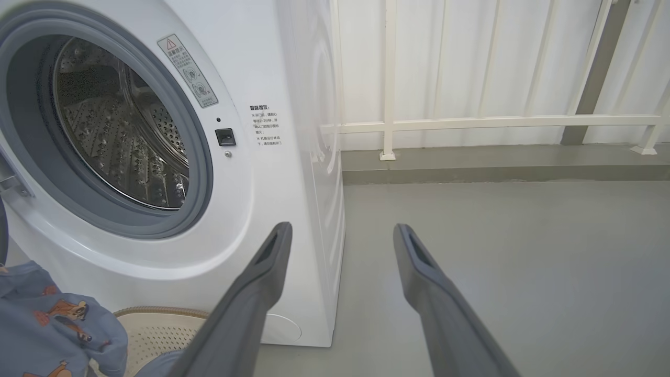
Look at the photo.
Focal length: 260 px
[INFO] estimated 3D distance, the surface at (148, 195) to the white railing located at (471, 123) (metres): 1.104
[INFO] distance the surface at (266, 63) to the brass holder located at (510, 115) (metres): Brass holder not found
